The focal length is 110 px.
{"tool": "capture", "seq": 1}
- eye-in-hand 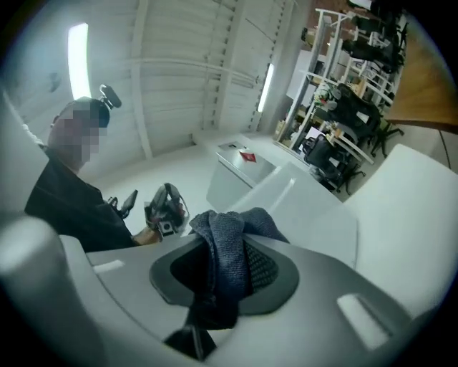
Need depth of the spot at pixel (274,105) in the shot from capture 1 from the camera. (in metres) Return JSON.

{"value_m": 2.69}

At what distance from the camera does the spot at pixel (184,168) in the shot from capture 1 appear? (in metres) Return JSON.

{"value_m": 1.52}

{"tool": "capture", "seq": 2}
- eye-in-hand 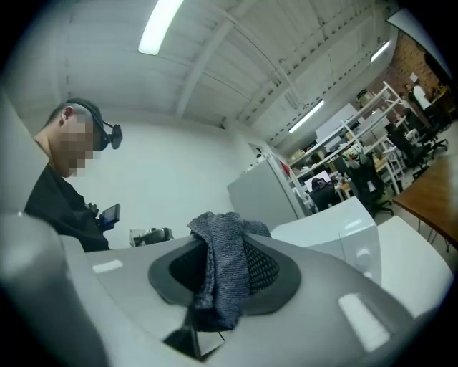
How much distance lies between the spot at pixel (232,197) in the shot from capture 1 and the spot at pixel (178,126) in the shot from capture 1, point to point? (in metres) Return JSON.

{"value_m": 1.65}

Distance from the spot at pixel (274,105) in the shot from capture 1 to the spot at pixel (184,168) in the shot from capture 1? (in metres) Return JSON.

{"value_m": 3.08}

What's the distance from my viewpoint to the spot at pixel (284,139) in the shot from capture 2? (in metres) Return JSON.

{"value_m": 3.28}

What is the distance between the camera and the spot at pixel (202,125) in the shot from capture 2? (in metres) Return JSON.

{"value_m": 1.61}

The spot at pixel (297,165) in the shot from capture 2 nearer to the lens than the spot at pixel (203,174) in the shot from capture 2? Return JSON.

{"value": false}

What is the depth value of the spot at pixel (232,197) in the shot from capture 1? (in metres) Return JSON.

{"value_m": 0.83}

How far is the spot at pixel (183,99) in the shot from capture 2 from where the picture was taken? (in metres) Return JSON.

{"value_m": 1.15}

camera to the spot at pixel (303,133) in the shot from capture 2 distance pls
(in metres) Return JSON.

{"value_m": 2.82}

